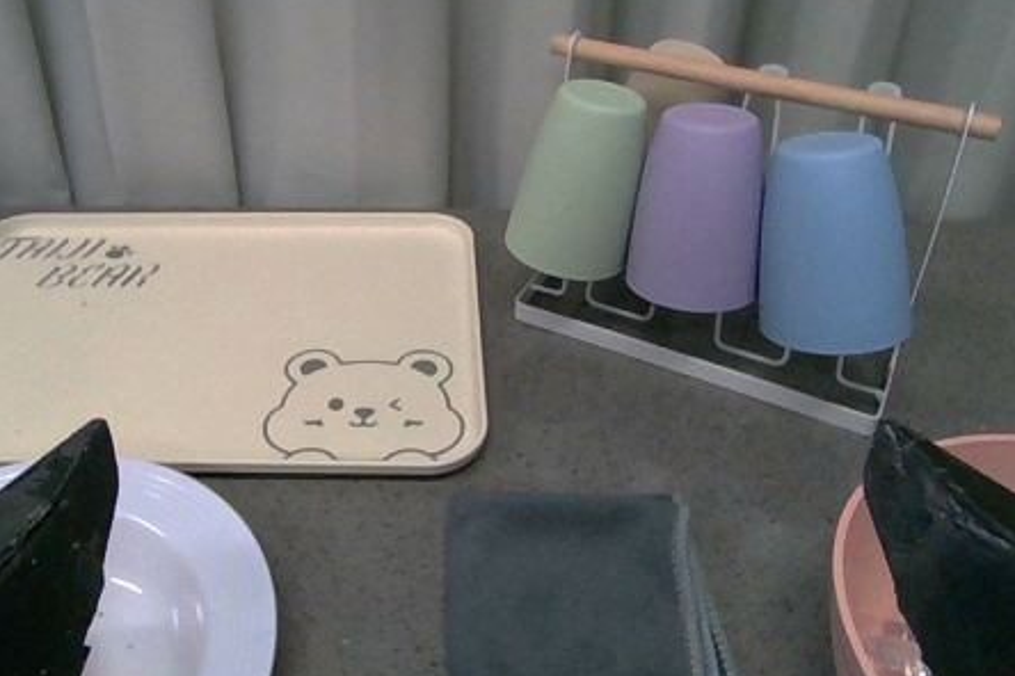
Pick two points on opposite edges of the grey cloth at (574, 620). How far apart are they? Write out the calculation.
Actual size: about 12.1 cm
Edges: (446, 620), (716, 620)
Apparent size = 716 - 446 = 270 px
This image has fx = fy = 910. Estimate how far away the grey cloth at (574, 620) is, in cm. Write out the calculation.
Distance from the camera = focal length * actual size / apparent size = 910 * 12.1 / 270 = 40.8 cm
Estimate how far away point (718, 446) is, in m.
0.516
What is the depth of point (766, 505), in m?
0.476
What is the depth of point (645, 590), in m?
0.420
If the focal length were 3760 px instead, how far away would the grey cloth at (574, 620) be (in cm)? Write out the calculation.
Distance from the camera = focal length * actual size / apparent size = 3760 * 12.1 / 270 = 168.5 cm
